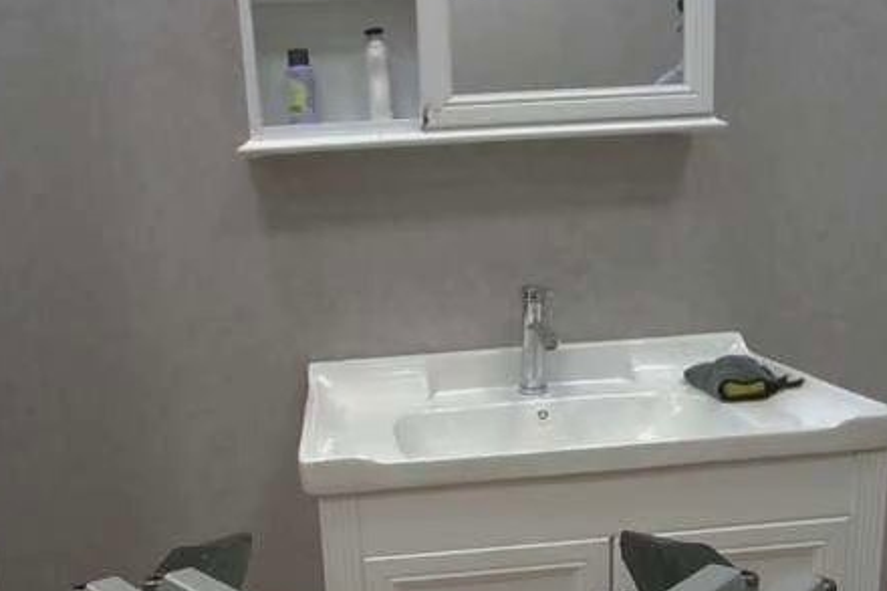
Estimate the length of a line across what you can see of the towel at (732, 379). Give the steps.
Actual span ≈ 18.2 cm
Edge pixels: (684, 379), (801, 379)
Span in pixels = 801 - 684 = 117 px
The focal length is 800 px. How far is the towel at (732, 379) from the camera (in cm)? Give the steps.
Distance from the camera = focal length · actual span / span in pixels = 800 · 18.2 / 117 = 124.4 cm
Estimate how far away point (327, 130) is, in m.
1.27
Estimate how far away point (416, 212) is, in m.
1.40
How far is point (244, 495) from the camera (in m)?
1.49
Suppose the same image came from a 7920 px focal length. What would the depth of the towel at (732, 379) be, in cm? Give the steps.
Distance from the camera = focal length · actual span / span in pixels = 7920 · 18.2 / 117 = 1232.0 cm
